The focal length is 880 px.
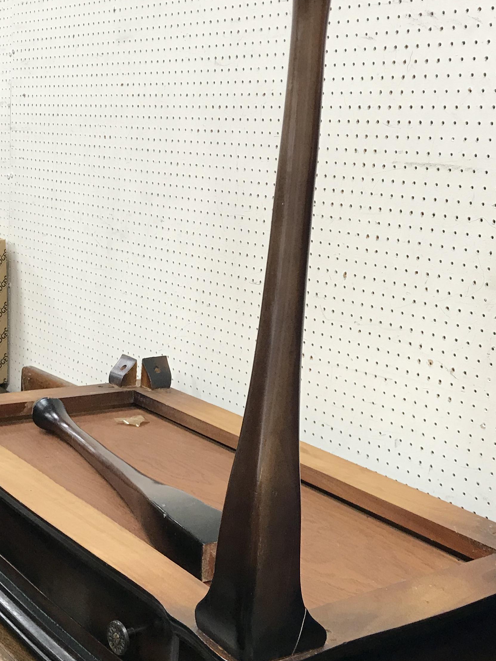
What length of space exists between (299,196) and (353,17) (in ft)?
2.38

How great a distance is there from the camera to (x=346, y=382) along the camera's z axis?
4.18 ft

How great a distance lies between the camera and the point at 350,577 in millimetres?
883

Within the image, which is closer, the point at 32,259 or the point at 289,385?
the point at 289,385

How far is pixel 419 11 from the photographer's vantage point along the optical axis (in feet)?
3.76

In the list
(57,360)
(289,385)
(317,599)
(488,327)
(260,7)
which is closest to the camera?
(289,385)

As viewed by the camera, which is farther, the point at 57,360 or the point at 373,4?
the point at 57,360

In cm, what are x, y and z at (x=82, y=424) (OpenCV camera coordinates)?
(-26, 15, 136)

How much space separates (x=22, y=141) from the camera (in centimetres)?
204

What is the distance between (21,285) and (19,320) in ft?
0.28

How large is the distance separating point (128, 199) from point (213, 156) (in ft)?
0.90

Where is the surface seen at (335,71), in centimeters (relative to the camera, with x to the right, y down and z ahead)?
(12, -37, 126)

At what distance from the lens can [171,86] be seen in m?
1.57

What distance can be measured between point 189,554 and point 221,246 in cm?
74

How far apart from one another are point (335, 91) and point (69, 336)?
892 millimetres

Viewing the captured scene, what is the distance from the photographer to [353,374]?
126cm

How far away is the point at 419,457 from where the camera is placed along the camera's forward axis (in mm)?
1175

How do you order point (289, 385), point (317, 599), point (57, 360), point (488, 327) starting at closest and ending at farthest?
point (289, 385) < point (317, 599) < point (488, 327) < point (57, 360)

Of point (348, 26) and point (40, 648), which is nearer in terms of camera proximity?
point (40, 648)

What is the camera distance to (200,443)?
1310mm

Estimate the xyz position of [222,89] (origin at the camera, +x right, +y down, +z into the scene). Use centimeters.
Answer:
(-4, -40, 146)

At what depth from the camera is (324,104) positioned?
1317mm

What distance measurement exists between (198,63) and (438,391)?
0.73 metres
